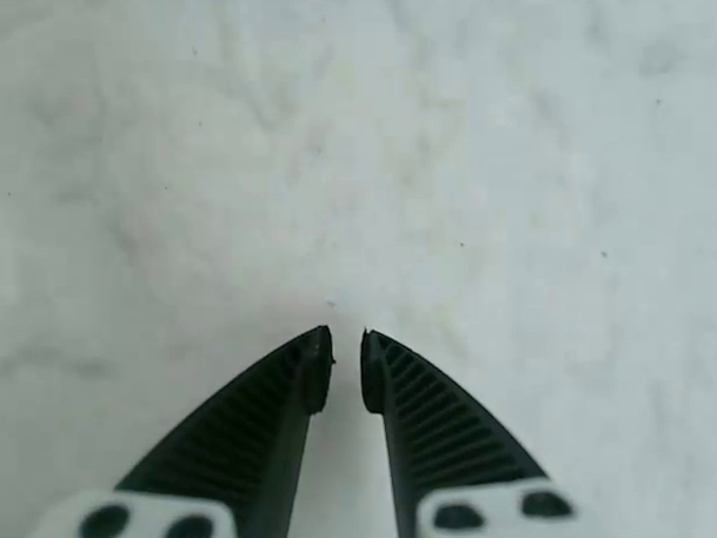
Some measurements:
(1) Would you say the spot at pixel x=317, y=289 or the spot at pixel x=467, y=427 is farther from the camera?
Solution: My answer is the spot at pixel x=317, y=289.
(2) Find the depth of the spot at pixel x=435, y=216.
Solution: I'd estimate 148 mm.
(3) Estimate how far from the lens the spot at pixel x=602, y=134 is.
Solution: Around 147 mm.
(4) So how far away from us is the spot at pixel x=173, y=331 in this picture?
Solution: 150 mm from the camera.
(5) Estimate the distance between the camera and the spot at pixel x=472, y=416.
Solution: I'd say 100 mm.
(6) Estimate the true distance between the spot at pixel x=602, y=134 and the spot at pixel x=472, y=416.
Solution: It comes to 91 mm.
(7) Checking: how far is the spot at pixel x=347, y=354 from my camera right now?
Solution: It's about 147 mm away.
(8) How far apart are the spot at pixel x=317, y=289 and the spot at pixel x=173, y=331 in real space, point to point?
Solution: 42 mm or so.
